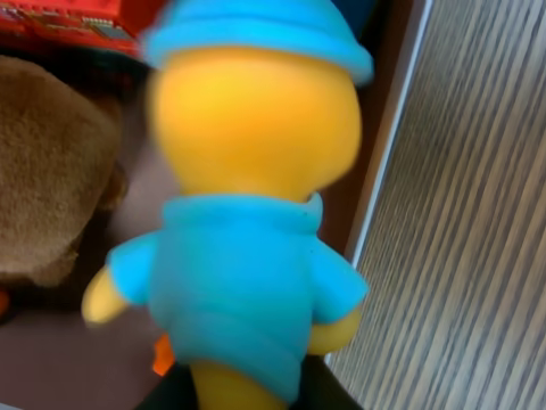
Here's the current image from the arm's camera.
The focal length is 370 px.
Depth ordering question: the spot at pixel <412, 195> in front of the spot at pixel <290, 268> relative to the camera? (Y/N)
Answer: N
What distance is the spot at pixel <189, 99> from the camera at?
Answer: 7.4 centimeters.
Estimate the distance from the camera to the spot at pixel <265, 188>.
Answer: Roughly 7.9 centimeters.
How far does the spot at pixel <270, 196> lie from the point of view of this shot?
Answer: About 7.7 centimeters.
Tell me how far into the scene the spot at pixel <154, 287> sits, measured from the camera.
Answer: It's 7.5 centimeters away.
